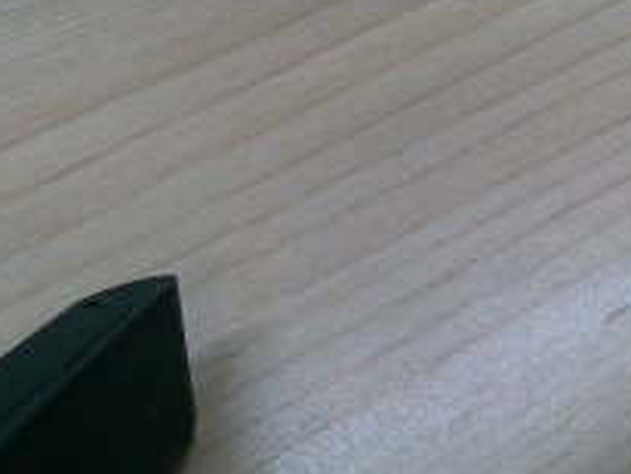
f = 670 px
Of the spot at pixel (324, 303) and the spot at pixel (124, 66), the more remote from the camera is the spot at pixel (124, 66).
Of the spot at pixel (63, 300) and the spot at pixel (552, 349), the more remote from the camera is the spot at pixel (63, 300).
The z-distance from the camera to the spot at pixel (186, 229) is 144 mm.
The distance from the camera to the spot at pixel (438, 170) is 142 mm.
The picture puts the spot at pixel (401, 118) at a depth of 150 mm.
The distance from the spot at pixel (324, 303) to the spot at pixel (401, 118) is 47 mm.
